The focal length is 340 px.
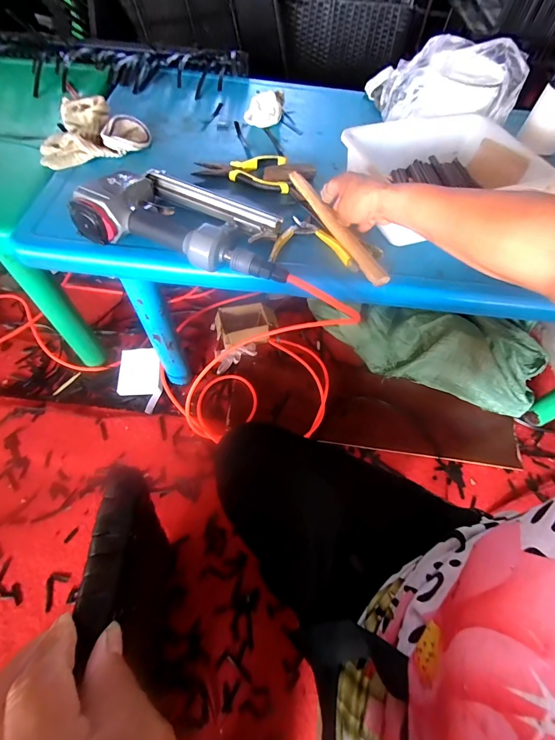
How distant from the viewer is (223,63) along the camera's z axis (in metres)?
0.730

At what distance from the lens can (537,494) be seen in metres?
0.831

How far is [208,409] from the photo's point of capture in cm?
88.8

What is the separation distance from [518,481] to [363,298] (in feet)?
2.306

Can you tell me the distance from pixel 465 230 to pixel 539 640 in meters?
0.327

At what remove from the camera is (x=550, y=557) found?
18.6cm

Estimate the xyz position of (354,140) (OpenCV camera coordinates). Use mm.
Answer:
(118, -352, 528)

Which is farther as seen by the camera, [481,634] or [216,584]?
[216,584]

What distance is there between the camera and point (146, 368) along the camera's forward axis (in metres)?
0.904

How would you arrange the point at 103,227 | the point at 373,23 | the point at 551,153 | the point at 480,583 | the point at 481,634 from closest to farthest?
the point at 481,634 < the point at 480,583 < the point at 103,227 < the point at 551,153 < the point at 373,23

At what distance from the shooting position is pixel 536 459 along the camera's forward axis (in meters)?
0.875

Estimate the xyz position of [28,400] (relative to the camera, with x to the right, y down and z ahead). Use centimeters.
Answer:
(-61.9, 7.6, 85.4)

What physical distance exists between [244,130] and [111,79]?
1.041 feet

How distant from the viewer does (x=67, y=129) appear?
0.591m

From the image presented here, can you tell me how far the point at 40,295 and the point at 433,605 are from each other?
0.813m

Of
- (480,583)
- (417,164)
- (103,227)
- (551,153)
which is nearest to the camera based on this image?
(480,583)

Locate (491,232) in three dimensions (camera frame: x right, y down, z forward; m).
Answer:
(0.199, -0.128, 0.320)

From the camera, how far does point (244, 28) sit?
4.769 ft

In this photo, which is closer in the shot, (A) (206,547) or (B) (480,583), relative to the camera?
(B) (480,583)

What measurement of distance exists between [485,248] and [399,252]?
7.17 inches

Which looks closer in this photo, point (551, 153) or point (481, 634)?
point (481, 634)

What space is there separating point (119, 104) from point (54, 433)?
2.377 feet

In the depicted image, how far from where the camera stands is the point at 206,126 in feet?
2.138
